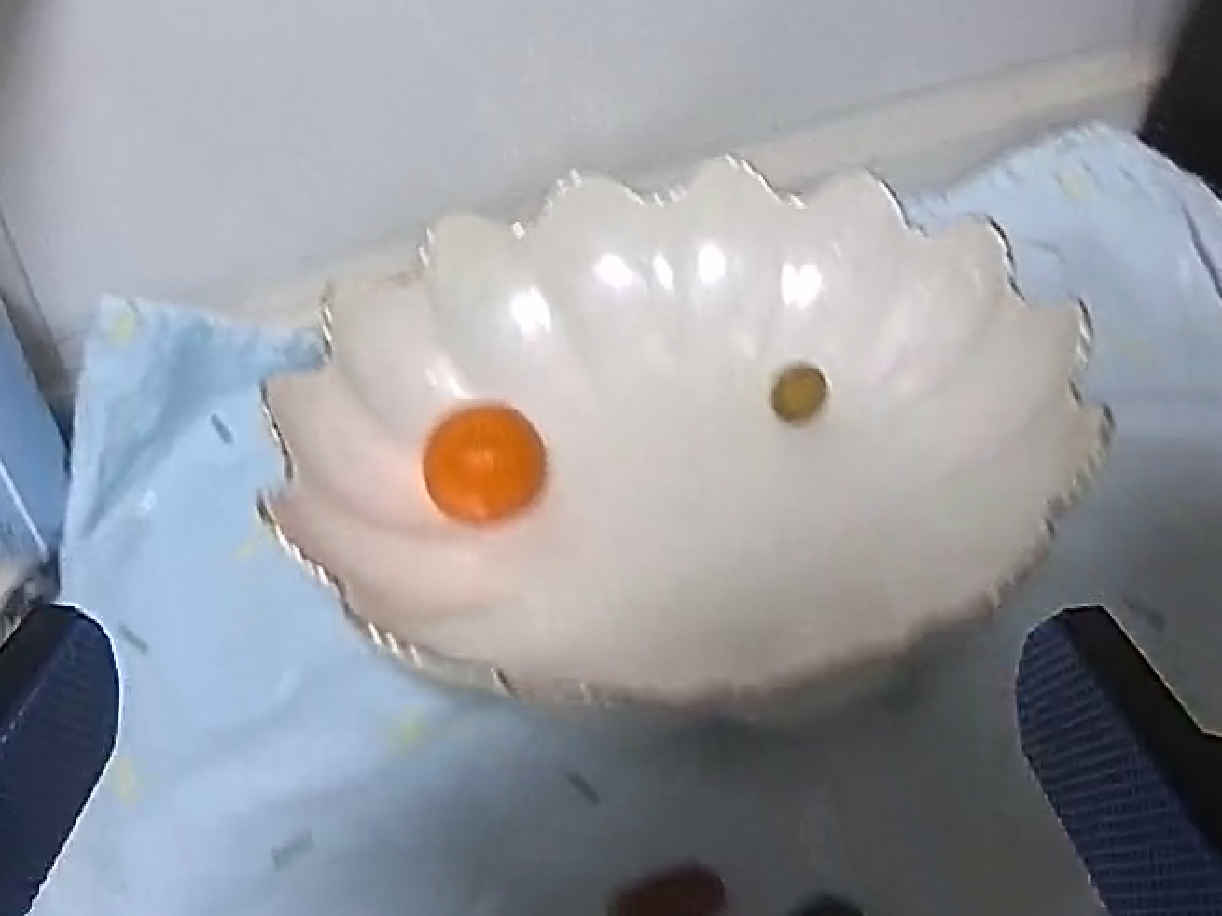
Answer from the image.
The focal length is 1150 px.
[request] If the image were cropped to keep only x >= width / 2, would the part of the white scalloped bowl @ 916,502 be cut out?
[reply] no
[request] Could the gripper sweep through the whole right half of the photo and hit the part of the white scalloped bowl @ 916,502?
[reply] yes
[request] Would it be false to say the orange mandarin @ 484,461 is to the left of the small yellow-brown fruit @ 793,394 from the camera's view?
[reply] no
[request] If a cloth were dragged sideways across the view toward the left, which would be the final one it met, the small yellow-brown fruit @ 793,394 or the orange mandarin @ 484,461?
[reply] the orange mandarin
